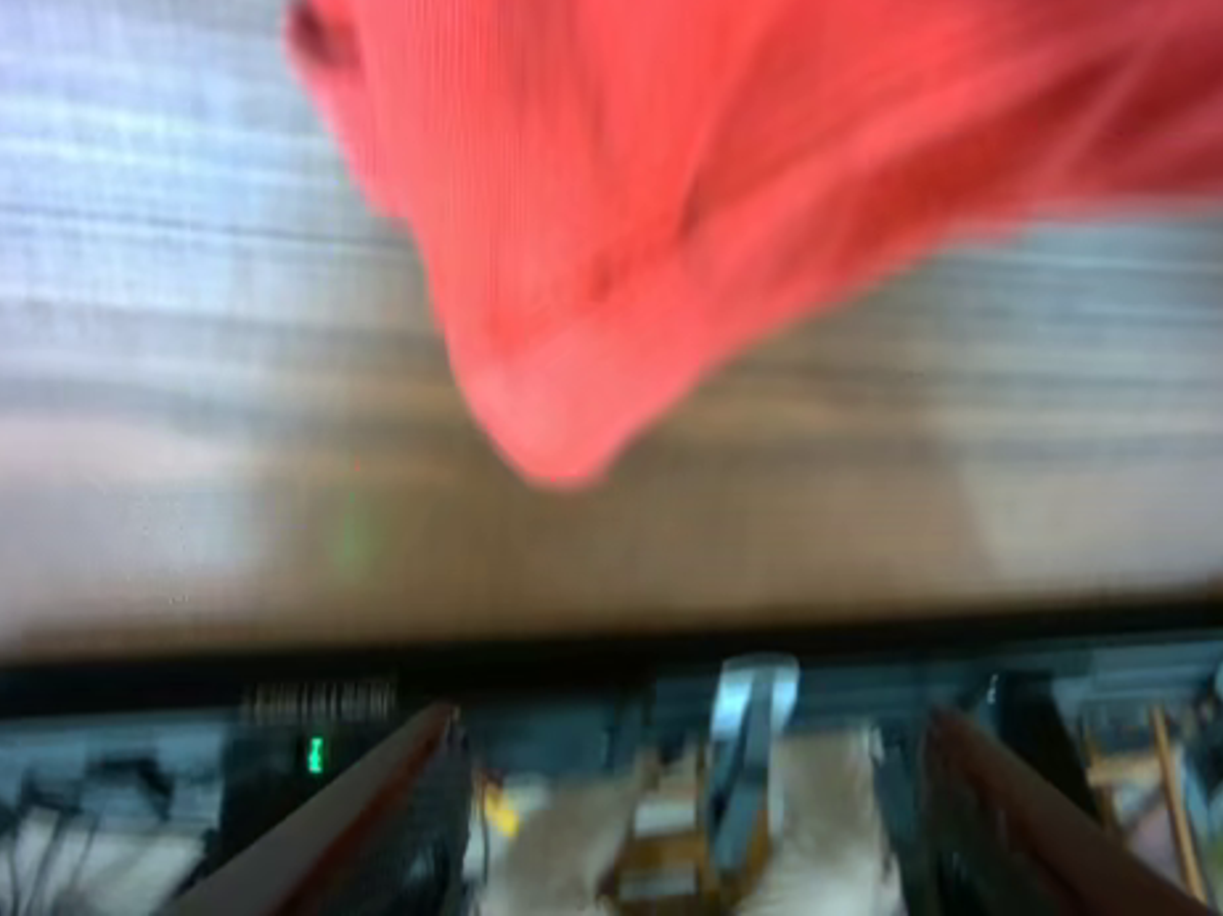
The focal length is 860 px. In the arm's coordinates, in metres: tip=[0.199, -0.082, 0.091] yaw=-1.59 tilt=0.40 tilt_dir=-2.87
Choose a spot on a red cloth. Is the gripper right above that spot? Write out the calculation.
Red cloth: at (665, 144)
Spot straight below the gripper: (633, 227)
Error right in the image ≈ 0.007 m
Error up in the image ≈ 0.015 m
Image right, in the arm's axes = (cos(yaw), sin(yaw)) = (cos(-1.59), sin(-1.59)) = (-0.019, -1.000)
Image up, in the arm's axes = (-sin(yaw), cos(yaw)) = (1.000, -0.019)
Move = error right · image right + error up · image up = 0.007 · (-0.019, -1.000) + 0.015 · (1.000, -0.019) = (0.015, -0.007) m
Goal = tip + move = (0.199, -0.082) + (0.015, -0.007) = (0.214, -0.089) m
Length of the move = √(0.015² + (-0.007)²) = 0.017 m
Lined up (within 0.02 m)? 0.017 < 0.02, so yes
